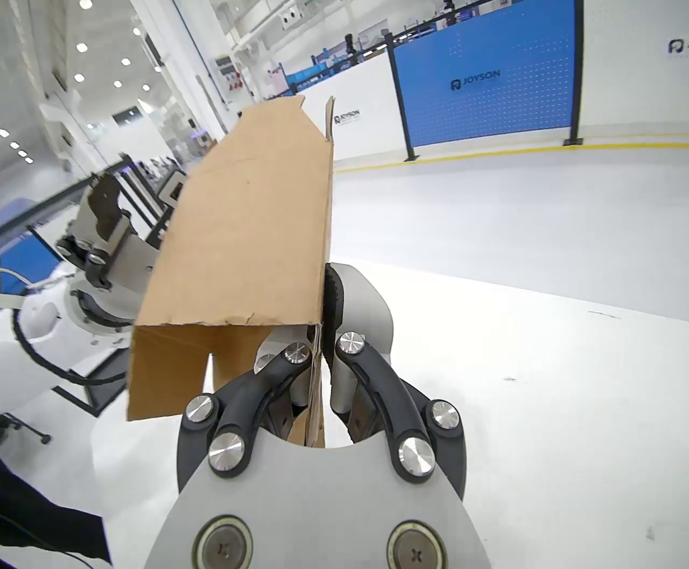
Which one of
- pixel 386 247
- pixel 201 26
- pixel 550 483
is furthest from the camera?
pixel 201 26

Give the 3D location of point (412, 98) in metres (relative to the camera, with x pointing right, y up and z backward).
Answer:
(0.852, 1.844, -2.517)

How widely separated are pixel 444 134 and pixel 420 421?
3.141 m

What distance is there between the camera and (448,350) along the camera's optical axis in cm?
33.6

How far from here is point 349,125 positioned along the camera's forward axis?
3.154 meters

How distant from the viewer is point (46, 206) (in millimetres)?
904

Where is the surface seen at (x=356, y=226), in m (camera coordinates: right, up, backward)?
(0.234, 0.475, -2.256)

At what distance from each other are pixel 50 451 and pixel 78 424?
20.9 centimetres

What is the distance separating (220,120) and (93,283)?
4316 millimetres

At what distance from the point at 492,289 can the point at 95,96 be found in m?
6.067

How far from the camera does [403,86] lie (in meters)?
2.494

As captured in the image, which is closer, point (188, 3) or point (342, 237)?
point (342, 237)

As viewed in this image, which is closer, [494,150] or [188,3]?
[494,150]

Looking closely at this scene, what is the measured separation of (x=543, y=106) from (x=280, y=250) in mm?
2820

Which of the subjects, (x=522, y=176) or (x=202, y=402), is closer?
(x=202, y=402)

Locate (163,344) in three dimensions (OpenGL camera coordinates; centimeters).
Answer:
(-8.4, -3.2, -13.3)

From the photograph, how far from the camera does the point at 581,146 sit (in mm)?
1825

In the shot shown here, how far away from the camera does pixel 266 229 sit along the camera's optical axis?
0.111 m

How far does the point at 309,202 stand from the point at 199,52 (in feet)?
14.776

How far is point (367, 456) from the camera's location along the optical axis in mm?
61

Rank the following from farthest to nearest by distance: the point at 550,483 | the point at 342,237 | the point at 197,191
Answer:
1. the point at 342,237
2. the point at 550,483
3. the point at 197,191

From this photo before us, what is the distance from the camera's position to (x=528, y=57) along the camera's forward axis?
1.730 m

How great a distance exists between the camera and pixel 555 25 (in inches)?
59.10
